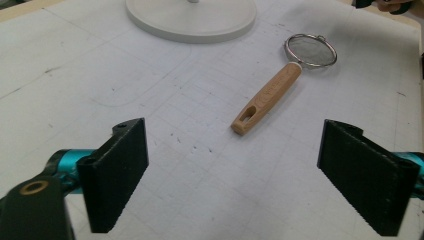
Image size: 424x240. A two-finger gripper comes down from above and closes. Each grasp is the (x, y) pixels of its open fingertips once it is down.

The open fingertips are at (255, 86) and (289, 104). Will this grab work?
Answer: Yes

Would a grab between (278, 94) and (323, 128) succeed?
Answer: No

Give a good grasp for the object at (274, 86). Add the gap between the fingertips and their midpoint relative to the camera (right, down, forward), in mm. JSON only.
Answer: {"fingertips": [[252, 88], [286, 109]], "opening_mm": 44, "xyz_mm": [63, -24, 243]}

